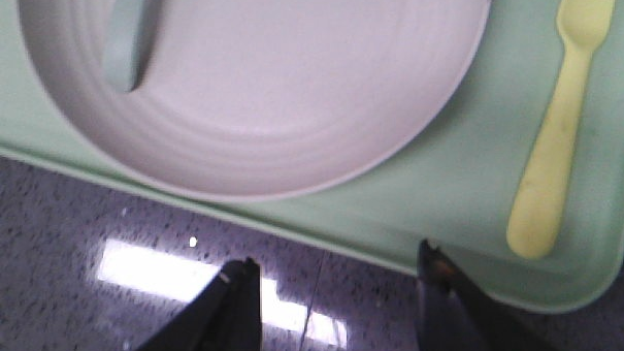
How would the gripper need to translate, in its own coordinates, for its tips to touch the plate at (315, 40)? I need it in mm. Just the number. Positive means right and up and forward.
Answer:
[-10, 34, 170]
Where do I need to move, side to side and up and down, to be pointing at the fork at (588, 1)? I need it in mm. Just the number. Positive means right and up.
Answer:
[125, 53]
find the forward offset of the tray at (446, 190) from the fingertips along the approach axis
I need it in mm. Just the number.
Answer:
131
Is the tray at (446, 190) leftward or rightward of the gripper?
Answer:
right
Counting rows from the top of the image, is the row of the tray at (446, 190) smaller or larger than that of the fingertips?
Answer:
smaller
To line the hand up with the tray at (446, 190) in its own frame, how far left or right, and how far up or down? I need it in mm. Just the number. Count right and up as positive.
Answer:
[55, -33]
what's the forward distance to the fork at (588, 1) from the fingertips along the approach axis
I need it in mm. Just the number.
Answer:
167
